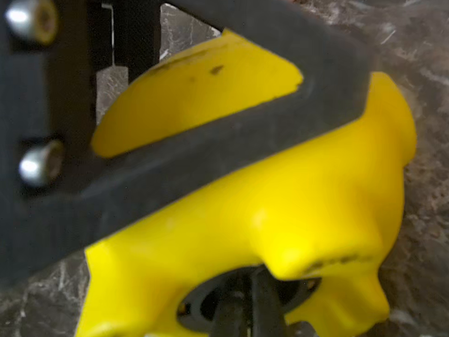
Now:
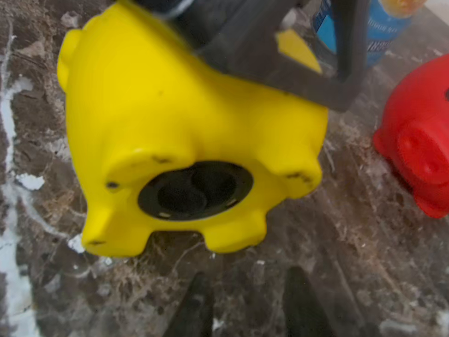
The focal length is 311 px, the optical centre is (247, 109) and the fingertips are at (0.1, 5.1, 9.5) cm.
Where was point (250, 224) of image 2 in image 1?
[357, 301]
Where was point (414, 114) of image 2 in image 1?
out of view
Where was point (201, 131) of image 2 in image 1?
[160, 263]
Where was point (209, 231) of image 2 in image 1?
[313, 319]
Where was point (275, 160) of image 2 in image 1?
[276, 258]
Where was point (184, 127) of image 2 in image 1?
[132, 272]
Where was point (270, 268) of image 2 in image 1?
out of view
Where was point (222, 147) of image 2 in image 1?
[204, 264]
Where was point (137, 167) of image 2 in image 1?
out of view
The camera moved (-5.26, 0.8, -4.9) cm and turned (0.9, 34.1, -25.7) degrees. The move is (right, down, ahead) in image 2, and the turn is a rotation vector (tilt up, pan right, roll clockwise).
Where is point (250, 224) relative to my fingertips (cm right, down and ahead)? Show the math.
In image 1: (357, 301)
Lens distortion: small
Without the rotation = (357, 301) rotated by (-0.9, -34.1, 25.7) degrees = (69, 306)
Parallax in x = 69 − 250 = -181 px
Pixels from centre = 69 − 247 = -178 px
Depth = (focal length × move right − pixels from centre × move ahead) ÷ parallax = (311 × (-5.26) − (-178) × (-4.9)) ÷ (-181) = (-1635.86 − 872.2) ÷ (-181) = -2508.06 ÷ (-181) = 13.9 cm
Right of the camera ≈ 0.2 cm
Down from the camera ≈ 4.8 cm
From the fingertips = (right, down, depth) − fingertips = (0.2, 4.8, 13.9) − (0.1, 5.1, 9.5) = (0.1, -0.3, 4.4) cm
Between the fingers? no
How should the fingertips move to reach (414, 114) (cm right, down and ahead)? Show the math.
In image 1: out of view, so can't triangulate
Estimated depth ≈ 19.3 cm
Right of the camera = (x − centre x) × depth ÷ focal length = (414 − 247) × 19.3 ÷ 311 = 10.4 cm
Down from the camera = (y − centre y) × depth ÷ focal length = (114 − 109) × 19.3 ÷ 311 = 0.3 cm
From the fingertips = (right, down, depth) − fingertips = (10.4, 0.3, 19.3) − (0.1, 5.1, 9.5) = (10.3, -4.8, 9.8) cm
Between the fingers? no
